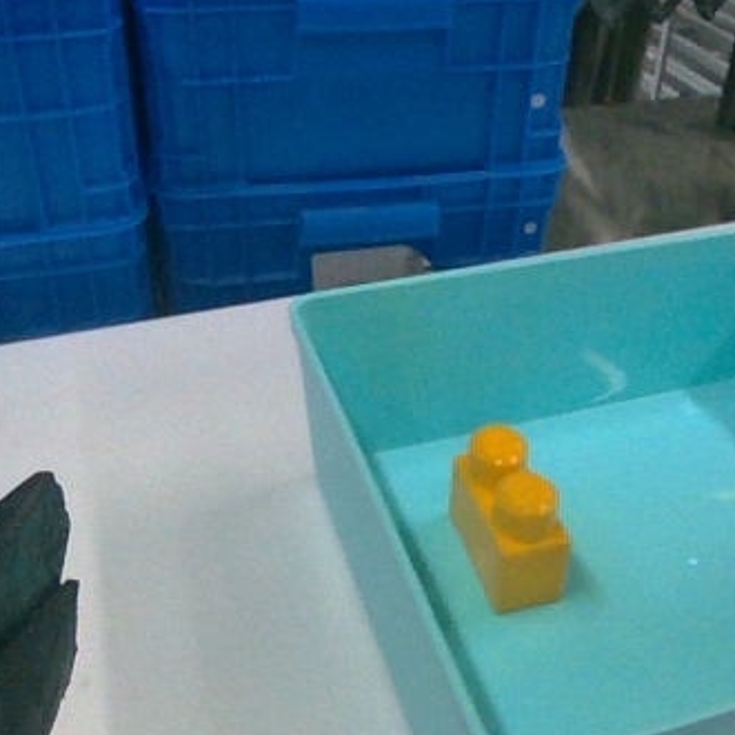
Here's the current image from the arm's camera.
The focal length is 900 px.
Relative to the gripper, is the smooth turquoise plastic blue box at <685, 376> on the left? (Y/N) N.
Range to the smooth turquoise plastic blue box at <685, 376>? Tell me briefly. Somewhere near 50.9 cm.
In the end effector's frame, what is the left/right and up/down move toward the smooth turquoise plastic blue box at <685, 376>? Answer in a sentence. Shift 17.4 cm right and 23.5 cm down.
